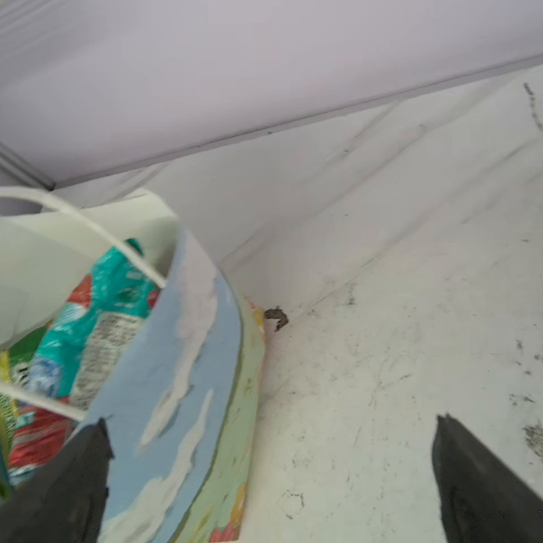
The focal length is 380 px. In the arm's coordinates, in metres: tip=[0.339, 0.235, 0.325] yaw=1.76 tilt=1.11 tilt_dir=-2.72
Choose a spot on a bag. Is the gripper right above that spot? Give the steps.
Bag: pixel (188, 364)
Going straight down, the gripper lands at: (414, 484)
Offset right in the image: about -0.098 m
Offset up in the image: about 0.052 m
Image right, in the arm's axes = (cos(yaw), sin(yaw)) = (cos(1.76), sin(1.76)) = (-0.188, 0.982)
Image up, in the arm's axes = (-sin(yaw), cos(yaw)) = (-0.982, -0.188)
Move = offset right * image right + offset up * image up = -0.098 * (-0.188, 0.982) + 0.052 * (-0.982, -0.188) = (-0.033, -0.106) m
Goal = tip + move = (0.339, 0.235) + (-0.033, -0.106) = (0.306, 0.129) m
Length of the move = sqrt((-0.033)^2 + (-0.106)^2) = 0.111 m
Lined up (within 0.02 m)? 0.111 >= 0.02, so no
